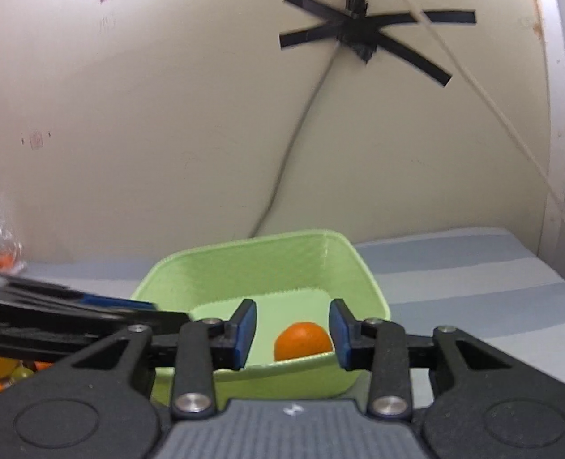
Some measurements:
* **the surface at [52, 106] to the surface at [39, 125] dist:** 0.04 meters
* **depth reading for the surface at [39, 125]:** 0.41 meters
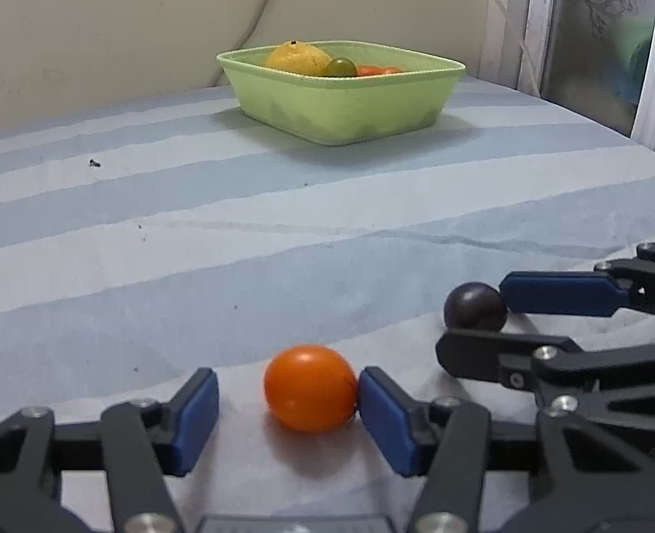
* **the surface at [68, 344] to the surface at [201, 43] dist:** 0.44 meters
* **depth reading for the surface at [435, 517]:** 0.06 meters
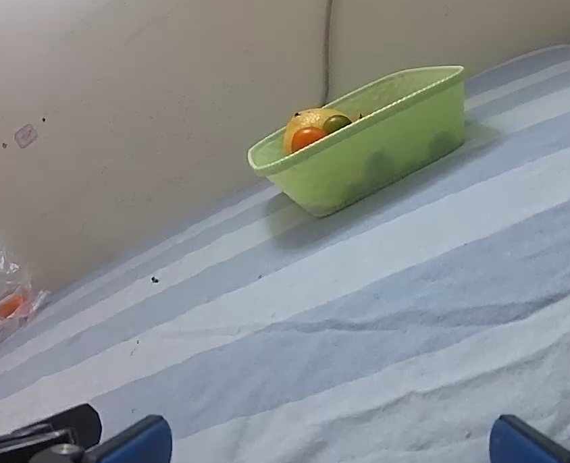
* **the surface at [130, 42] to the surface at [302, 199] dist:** 0.36 meters
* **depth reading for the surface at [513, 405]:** 0.15 meters
